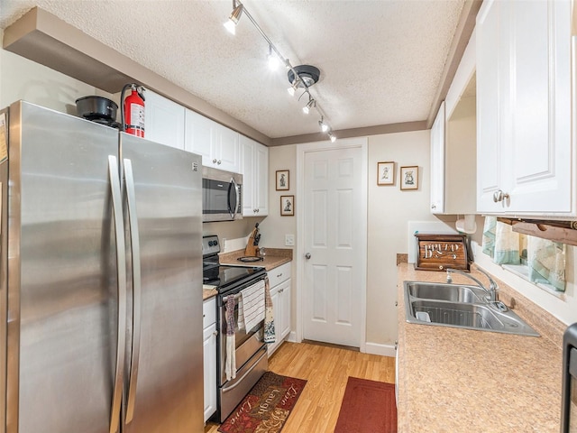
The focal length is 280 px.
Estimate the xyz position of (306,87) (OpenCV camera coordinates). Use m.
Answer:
(0.11, -0.82, 1.76)

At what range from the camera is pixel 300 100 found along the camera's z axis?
2193mm

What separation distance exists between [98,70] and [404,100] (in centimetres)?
206

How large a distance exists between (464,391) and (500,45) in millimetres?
1055

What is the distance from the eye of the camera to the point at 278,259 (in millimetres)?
3066

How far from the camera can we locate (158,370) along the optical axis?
4.42ft

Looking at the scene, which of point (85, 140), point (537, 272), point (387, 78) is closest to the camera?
point (85, 140)

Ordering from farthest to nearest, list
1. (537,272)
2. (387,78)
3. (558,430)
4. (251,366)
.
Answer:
(251,366), (387,78), (537,272), (558,430)

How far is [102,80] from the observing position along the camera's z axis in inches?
62.8

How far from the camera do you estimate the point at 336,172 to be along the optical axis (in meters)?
3.04

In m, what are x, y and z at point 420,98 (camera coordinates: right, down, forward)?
(1.02, -0.91, 2.15)

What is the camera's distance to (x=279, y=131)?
302 centimetres

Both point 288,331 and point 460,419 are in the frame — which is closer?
point 460,419

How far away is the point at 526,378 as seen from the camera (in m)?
0.88

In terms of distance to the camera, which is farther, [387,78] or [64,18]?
[387,78]

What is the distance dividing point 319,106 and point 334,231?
4.33ft

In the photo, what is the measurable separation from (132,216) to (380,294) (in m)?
2.47

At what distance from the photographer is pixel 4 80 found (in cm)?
130

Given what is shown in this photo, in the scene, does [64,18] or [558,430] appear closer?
[558,430]

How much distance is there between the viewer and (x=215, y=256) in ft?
7.91

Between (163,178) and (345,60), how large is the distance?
1201mm

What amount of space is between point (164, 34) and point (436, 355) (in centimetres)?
185

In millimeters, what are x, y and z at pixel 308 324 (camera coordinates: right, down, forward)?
(230, 1221, 3156)
